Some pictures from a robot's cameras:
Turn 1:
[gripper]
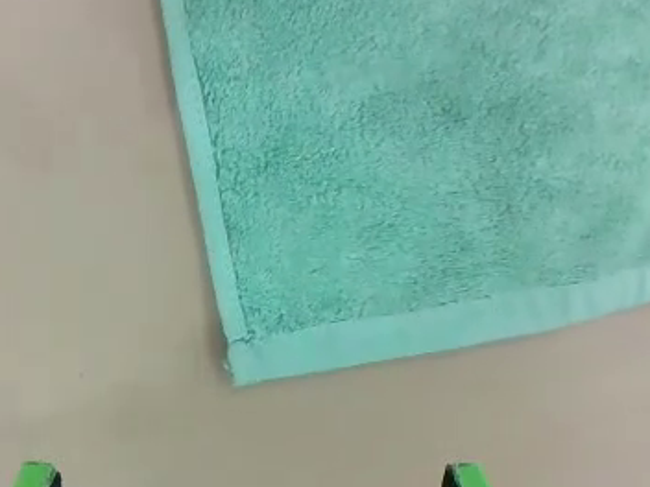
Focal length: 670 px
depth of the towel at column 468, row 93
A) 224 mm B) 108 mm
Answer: A
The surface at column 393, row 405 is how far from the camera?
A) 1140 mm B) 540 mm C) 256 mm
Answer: C
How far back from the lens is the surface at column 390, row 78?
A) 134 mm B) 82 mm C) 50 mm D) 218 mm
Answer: D
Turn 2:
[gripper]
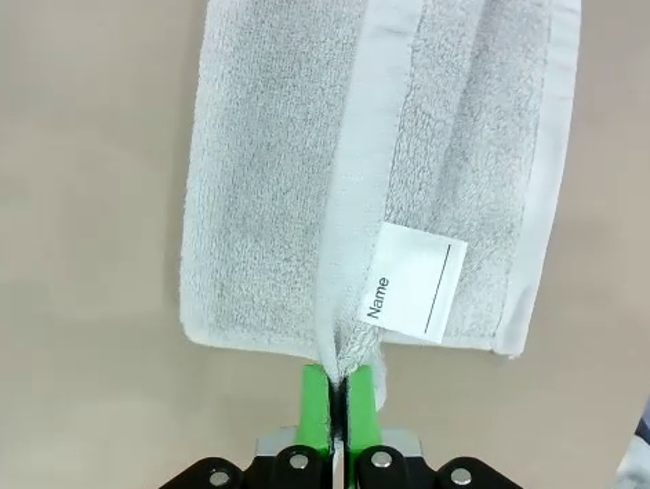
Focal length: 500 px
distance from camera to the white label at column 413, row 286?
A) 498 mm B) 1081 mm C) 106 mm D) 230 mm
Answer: D
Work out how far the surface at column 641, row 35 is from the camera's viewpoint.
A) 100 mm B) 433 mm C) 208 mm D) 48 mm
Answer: C
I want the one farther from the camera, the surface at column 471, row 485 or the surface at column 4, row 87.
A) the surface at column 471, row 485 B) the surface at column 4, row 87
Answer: B
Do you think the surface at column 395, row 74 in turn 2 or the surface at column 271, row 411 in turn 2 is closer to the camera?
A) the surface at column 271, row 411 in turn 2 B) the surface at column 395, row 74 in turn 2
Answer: B
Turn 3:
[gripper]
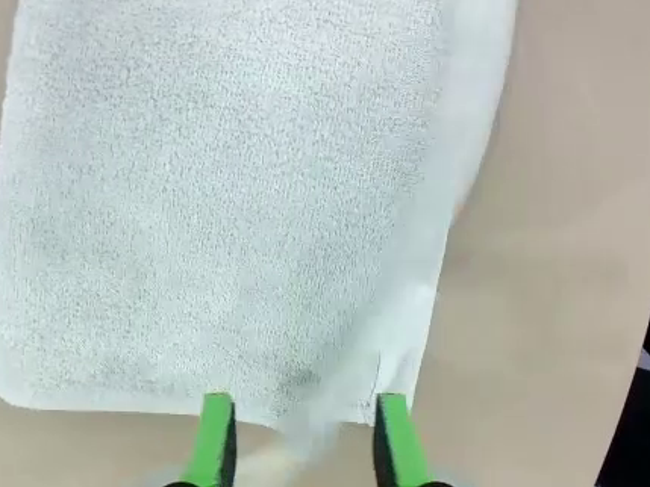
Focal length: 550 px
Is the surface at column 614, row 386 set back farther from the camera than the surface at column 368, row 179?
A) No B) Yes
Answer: B
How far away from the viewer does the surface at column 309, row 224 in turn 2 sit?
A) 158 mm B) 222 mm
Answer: B
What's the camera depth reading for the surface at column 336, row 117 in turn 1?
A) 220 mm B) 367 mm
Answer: A
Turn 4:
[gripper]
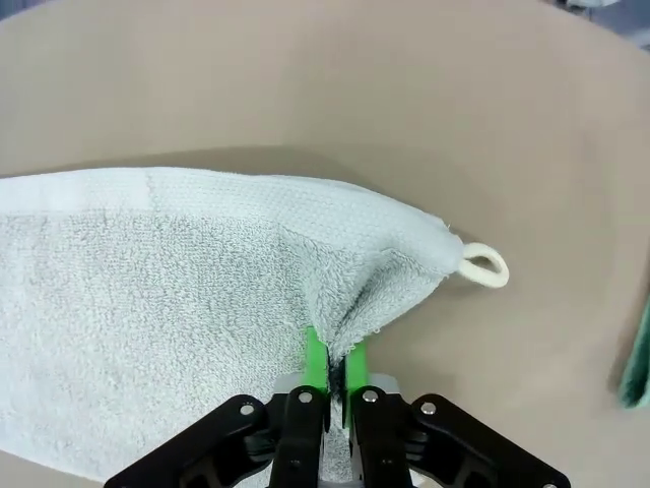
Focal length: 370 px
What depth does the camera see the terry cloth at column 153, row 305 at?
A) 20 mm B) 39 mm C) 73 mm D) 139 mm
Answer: D
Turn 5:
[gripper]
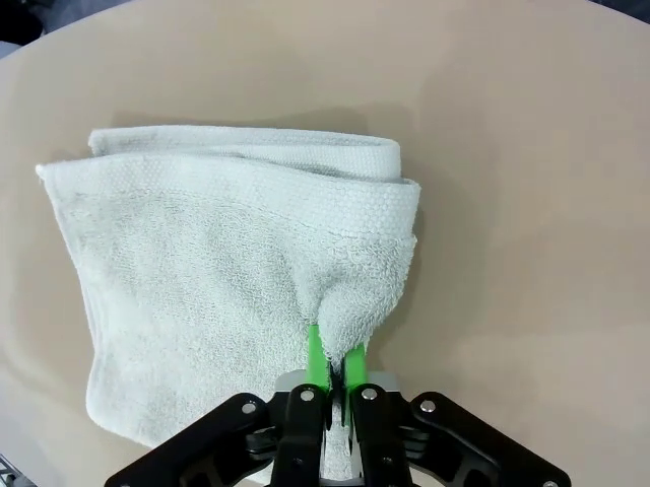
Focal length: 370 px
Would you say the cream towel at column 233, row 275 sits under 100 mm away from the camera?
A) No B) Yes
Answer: A
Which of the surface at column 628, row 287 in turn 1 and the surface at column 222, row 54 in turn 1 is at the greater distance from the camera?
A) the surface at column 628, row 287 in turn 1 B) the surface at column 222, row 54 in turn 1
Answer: A
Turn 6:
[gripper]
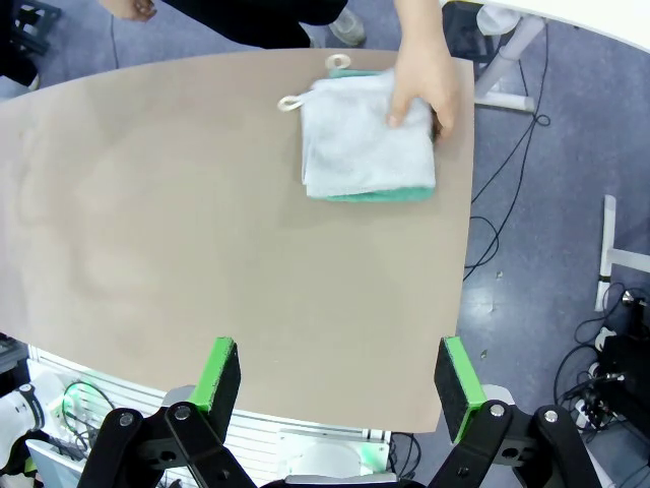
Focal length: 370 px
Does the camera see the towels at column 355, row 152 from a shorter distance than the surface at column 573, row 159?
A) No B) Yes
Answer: B
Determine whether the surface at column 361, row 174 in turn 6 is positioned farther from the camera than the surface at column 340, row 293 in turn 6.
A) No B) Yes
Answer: A
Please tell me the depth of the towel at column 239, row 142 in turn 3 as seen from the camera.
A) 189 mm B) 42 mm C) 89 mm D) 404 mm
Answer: A
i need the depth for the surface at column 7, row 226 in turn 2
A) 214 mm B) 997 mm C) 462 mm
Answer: A
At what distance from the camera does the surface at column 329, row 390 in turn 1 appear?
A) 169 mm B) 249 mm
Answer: B
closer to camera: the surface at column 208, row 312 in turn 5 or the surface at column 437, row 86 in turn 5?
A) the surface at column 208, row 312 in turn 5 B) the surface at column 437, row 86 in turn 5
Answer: B
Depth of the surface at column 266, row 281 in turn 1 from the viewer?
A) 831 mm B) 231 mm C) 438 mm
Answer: B
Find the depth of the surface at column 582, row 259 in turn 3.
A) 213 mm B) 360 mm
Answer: A
